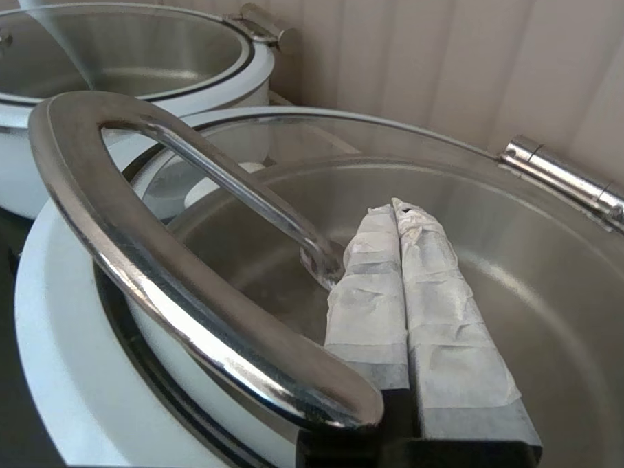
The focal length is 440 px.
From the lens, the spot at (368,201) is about 0.336m away.
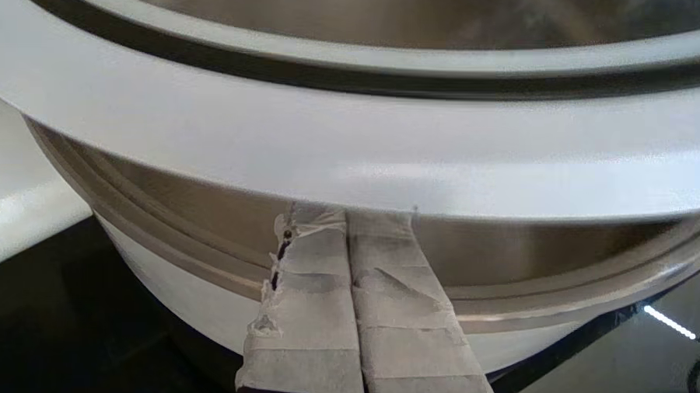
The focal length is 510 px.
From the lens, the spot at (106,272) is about 0.246m away.
